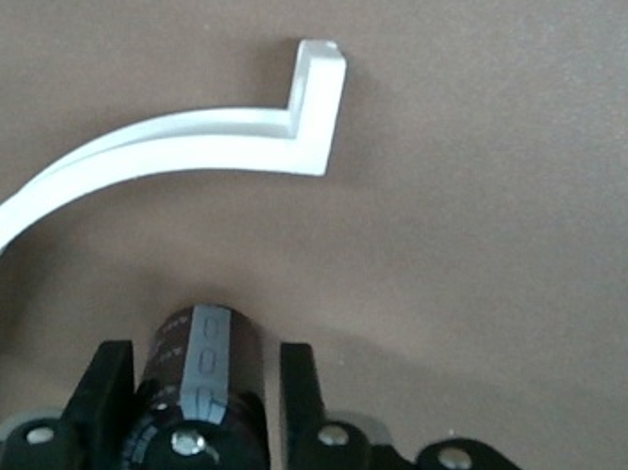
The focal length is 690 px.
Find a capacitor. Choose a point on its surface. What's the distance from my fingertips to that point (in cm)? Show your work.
Where the fingertips would meet: at (204, 407), depth ≈ 16.4 cm
Capacitor: at (196, 451), depth ≈ 13.4 cm
Forward = object depth − fingertip depth = 13.4 − 16.4 = -3.0 cm
Right of the fingertips ≈ 0.0 cm
Down from the fingertips ≈ -0.3 cm
Distance = √(forward² + right² + down²) = √((-3.0)² + 0.0² + (-0.3)²) = 3.0 cm
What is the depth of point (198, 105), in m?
0.166
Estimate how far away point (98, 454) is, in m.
0.127
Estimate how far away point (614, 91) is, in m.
0.166
